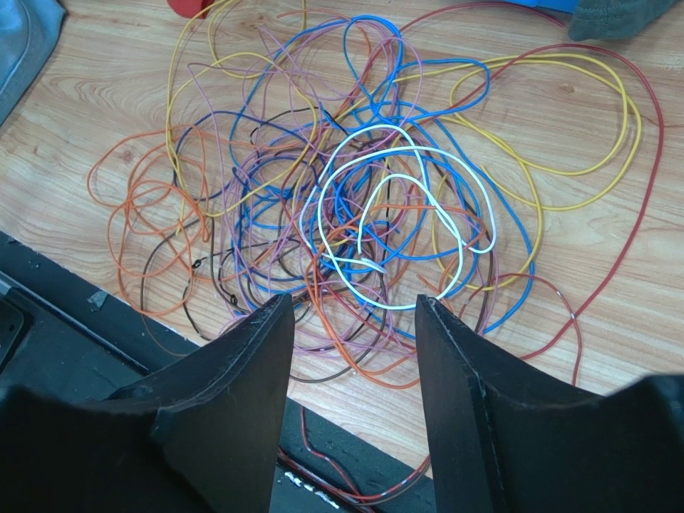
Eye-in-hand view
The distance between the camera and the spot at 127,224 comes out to 403 mm.
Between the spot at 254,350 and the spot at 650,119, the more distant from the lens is the spot at 650,119.
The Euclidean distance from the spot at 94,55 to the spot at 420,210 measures 411 mm.
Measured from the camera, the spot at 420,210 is 308 mm away.
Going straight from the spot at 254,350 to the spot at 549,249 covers 229 mm.
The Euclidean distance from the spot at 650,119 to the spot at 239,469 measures 308 mm.
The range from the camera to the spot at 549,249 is 274 mm.
